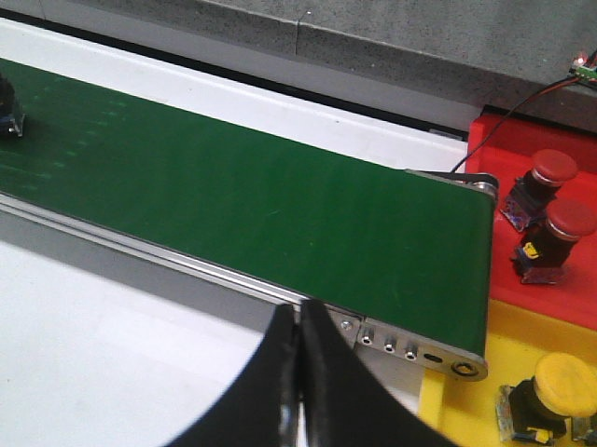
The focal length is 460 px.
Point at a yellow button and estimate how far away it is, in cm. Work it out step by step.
Position in the image: (564, 379)
Edges: (565, 354), (565, 415)
Size in the image = 415 - 354 = 61 px
Real size ≈ 3.6 cm
Distance from the camera = focal length * real size / size in the image = 460 * 3.6 / 61 = 27.1 cm
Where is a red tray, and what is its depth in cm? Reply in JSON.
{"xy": [517, 137], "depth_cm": 52.0}
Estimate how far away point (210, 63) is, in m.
0.60
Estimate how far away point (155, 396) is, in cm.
32.1
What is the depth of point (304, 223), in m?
0.34
